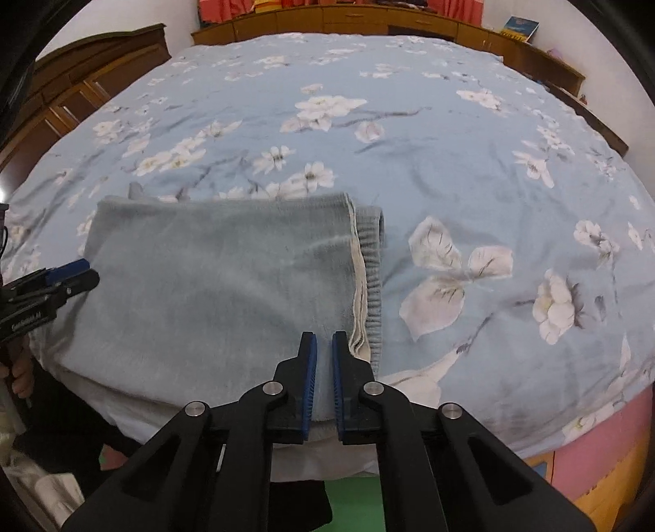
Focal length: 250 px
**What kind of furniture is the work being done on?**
A bed

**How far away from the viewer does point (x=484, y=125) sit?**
28.2 cm

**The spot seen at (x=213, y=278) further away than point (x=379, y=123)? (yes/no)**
No

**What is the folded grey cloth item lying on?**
A light blue floral bedspread

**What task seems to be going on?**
Someone seems to be folding a grey garment with hand-held grippers.

